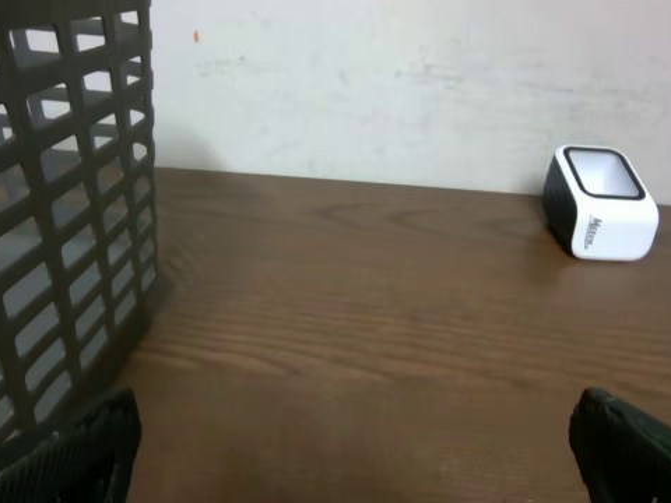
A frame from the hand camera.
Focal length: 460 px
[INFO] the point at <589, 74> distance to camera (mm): 524
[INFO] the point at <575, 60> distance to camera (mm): 517
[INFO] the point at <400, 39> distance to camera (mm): 518
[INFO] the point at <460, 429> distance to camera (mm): 289
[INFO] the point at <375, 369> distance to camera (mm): 331
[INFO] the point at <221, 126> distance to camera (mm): 591
